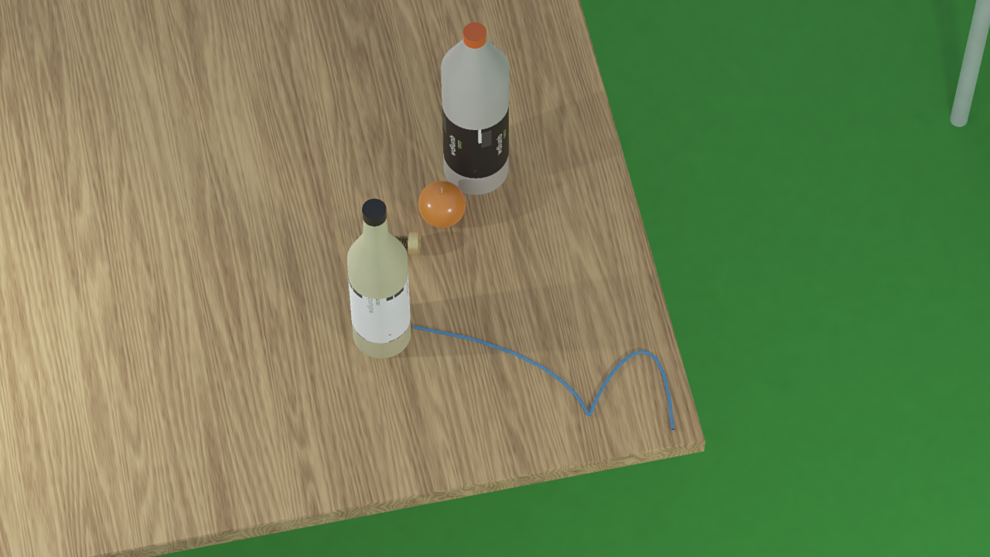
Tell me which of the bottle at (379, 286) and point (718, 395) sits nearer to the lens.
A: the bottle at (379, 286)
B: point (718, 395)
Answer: A
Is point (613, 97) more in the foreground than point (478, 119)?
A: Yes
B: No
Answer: B
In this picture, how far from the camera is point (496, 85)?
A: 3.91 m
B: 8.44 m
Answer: A
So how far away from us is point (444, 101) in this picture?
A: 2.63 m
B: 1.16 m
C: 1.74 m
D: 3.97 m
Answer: D
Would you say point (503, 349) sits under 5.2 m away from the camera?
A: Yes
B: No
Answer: A
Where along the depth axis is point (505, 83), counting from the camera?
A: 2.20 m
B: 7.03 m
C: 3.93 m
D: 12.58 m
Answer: C
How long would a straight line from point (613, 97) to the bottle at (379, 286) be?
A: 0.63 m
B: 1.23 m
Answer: B
